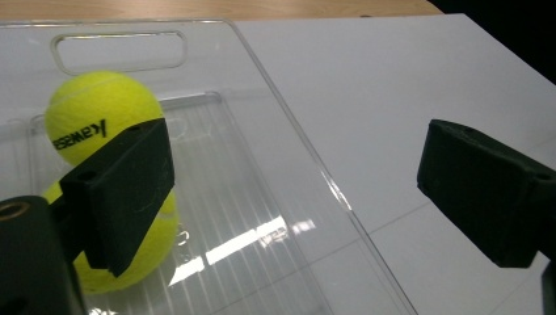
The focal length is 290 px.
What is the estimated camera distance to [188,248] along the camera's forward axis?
0.619ft

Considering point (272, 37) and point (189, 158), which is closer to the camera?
point (189, 158)

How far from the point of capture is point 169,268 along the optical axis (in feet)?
0.587

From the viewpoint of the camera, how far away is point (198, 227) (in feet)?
0.652

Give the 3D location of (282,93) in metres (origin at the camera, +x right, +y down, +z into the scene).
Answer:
(0.005, -0.067, 0.302)

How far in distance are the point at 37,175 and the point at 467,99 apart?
49.0 cm

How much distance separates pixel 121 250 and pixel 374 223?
207 millimetres

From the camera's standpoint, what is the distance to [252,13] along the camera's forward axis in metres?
0.427

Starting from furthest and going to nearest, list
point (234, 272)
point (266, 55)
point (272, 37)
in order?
point (272, 37)
point (266, 55)
point (234, 272)

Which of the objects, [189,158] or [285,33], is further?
[285,33]

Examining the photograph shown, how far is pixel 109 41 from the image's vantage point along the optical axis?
0.286 meters

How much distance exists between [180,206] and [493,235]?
0.604 ft

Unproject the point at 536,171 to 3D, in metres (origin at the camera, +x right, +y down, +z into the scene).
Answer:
(0.057, 0.003, 0.062)

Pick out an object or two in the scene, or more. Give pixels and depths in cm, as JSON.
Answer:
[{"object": "cut-out handle", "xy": [118, 51], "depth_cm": 28.0}]

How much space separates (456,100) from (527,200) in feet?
1.285

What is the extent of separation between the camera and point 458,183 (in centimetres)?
7.9

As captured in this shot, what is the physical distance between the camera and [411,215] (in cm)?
25.1

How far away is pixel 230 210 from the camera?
0.212m
